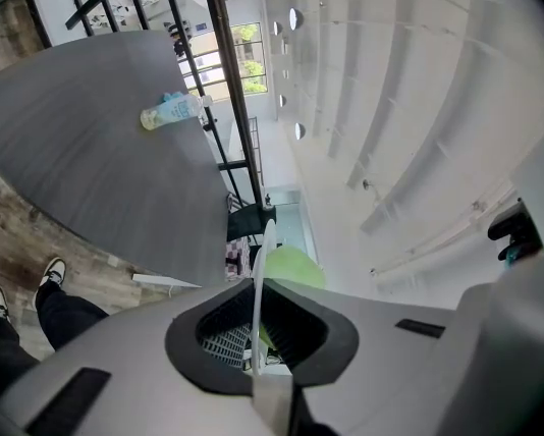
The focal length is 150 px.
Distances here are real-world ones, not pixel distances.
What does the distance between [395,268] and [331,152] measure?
3570mm

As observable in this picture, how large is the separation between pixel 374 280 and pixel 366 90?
4.211 metres

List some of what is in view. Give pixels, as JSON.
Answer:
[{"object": "cabbage", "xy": [293, 267]}, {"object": "plate", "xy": [261, 279]}]

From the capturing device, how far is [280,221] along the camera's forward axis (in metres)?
4.965

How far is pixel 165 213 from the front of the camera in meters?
0.401

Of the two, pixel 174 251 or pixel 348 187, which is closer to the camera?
pixel 174 251

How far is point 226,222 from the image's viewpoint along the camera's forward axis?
1.090 m

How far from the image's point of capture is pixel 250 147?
3.136 ft

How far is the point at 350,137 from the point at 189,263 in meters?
4.363

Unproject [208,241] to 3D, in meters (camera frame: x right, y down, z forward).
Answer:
(-0.311, 0.122, 0.718)

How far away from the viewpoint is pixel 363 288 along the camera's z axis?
325.2cm

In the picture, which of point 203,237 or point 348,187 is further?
point 348,187

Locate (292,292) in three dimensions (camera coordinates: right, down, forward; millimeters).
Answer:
(13, 47, 93)

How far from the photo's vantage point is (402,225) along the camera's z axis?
2434 millimetres

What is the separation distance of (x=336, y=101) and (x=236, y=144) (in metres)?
3.389

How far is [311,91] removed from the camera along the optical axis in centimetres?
405.8

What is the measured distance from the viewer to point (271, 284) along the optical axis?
0.102 m

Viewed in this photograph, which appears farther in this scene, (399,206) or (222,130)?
(222,130)
